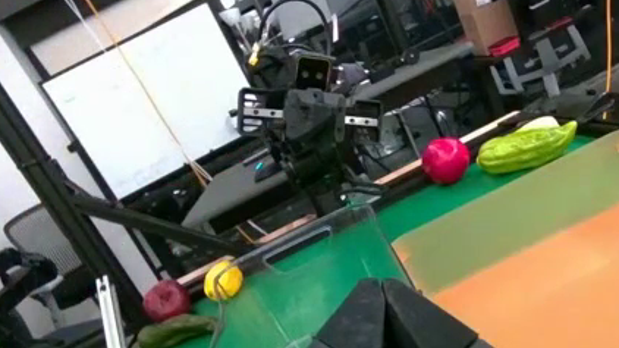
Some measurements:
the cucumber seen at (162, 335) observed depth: 63.1 cm
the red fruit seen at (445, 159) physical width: 6.8 cm
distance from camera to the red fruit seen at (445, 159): 70.2 cm
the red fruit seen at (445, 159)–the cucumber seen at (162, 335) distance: 46.6 cm
